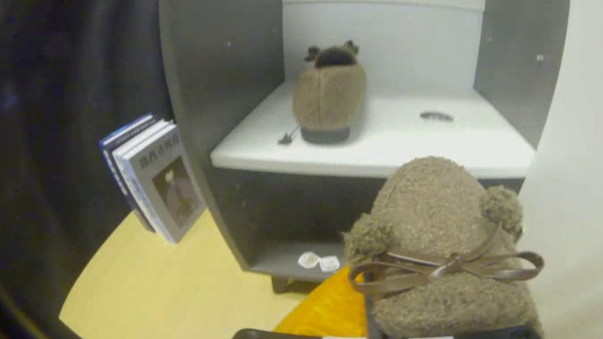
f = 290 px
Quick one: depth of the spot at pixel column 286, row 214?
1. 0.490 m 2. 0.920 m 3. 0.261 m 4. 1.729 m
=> 1
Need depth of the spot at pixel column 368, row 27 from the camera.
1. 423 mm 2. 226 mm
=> 1
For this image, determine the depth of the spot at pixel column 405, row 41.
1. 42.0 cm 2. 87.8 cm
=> 1
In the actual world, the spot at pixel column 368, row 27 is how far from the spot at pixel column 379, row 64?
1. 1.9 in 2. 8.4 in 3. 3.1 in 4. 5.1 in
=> 3
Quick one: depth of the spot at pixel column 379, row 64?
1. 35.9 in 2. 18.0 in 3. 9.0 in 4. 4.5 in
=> 2
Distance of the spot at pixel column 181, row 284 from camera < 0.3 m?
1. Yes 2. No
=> 2
